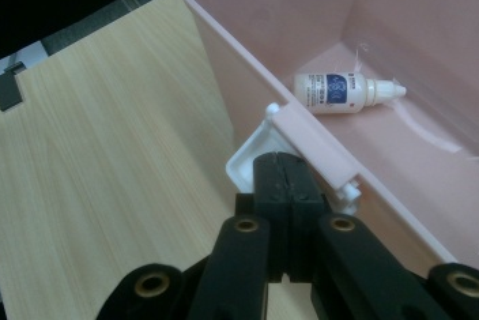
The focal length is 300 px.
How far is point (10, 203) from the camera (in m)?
0.238
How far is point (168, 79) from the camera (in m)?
0.270
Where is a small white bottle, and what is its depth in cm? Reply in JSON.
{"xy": [331, 93], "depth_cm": 21.1}
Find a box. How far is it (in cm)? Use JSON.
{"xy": [437, 150], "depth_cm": 21.4}
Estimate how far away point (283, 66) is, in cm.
24.6
